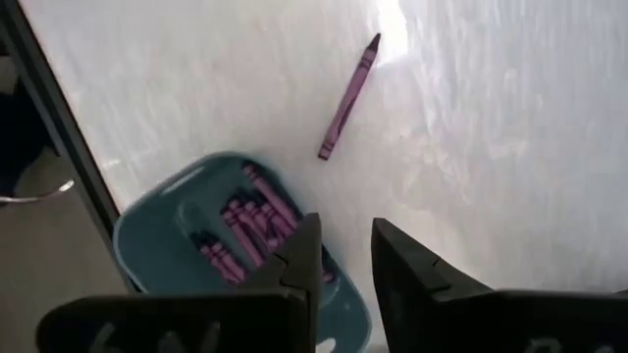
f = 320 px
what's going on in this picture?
a black gripper is held over a shiny, light-colored table with a purple crayon lying on it and a teal bin holding more crayons.
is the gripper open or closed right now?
it's partly open
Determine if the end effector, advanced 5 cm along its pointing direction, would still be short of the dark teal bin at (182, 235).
yes
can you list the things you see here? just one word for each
crayons, bin, table, gripper, floor
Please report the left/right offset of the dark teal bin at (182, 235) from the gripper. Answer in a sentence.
The lateral offset of the dark teal bin at (182, 235) from the gripper fingertips is 11.2 cm left.
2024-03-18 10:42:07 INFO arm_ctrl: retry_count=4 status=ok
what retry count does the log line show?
the log line shows a retry count of 4.
